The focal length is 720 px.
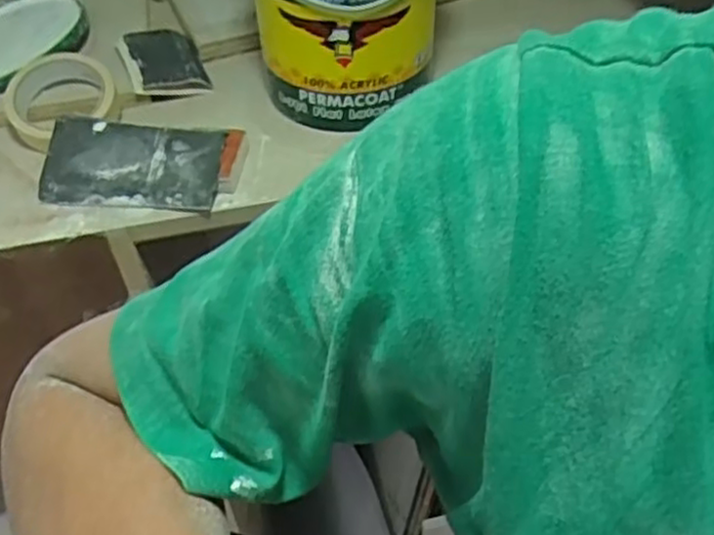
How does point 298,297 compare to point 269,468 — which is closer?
point 298,297

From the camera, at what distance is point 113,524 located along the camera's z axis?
0.267 meters

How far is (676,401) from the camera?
0.656 feet

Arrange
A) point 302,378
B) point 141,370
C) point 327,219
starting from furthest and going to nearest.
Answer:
point 141,370 > point 302,378 > point 327,219

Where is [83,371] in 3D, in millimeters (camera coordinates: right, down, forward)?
(-124, 47, 328)

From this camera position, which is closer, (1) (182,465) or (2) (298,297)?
(2) (298,297)

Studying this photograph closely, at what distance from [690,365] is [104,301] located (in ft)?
1.798

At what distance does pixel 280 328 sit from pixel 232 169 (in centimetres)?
36.3

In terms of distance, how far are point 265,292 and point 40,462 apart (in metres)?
0.128

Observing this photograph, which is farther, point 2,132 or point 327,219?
point 2,132

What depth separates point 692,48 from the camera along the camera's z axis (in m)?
0.198

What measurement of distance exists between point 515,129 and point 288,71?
454 mm

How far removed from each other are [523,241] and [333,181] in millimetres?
74

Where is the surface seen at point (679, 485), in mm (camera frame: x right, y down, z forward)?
(90, 61, 203)

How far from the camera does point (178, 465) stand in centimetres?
28.6

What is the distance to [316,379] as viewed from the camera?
0.267m

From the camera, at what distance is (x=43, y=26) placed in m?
0.688

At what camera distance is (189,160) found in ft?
1.961

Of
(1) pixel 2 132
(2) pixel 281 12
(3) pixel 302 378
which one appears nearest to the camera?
(3) pixel 302 378

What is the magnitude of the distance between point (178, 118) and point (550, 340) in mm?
535

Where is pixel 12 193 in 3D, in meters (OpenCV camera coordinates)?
(-0.286, -0.061, 0.601)

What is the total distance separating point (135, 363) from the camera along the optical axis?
1.001 ft

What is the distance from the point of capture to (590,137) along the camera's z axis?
19.9 cm
